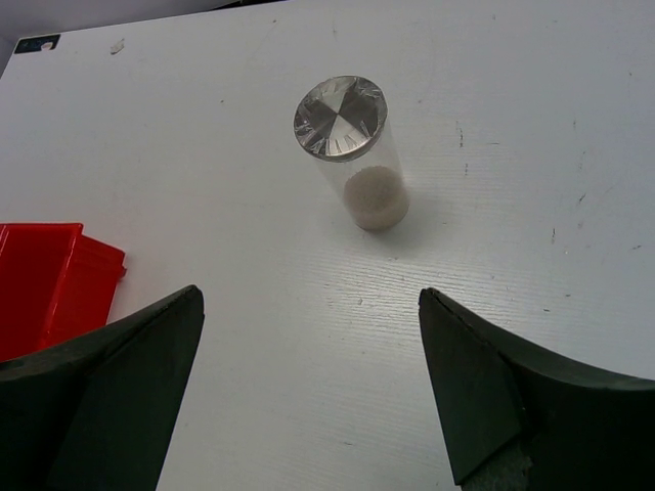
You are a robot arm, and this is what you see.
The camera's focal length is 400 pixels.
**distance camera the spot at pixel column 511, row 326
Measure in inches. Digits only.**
13.7

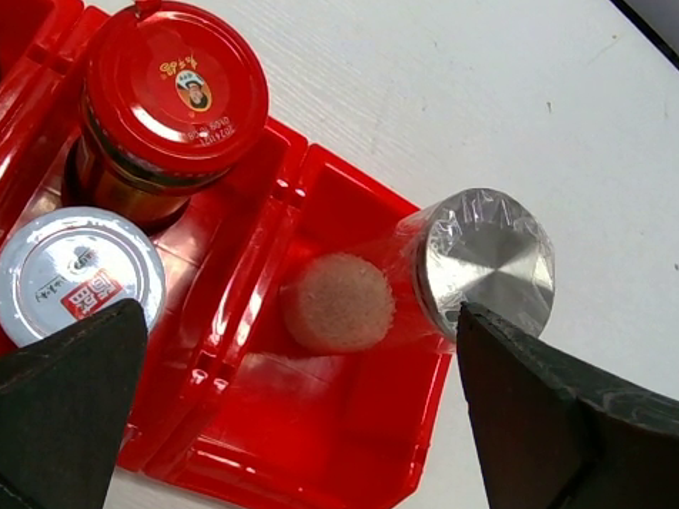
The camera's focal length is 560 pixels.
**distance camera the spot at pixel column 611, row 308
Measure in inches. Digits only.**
19.4

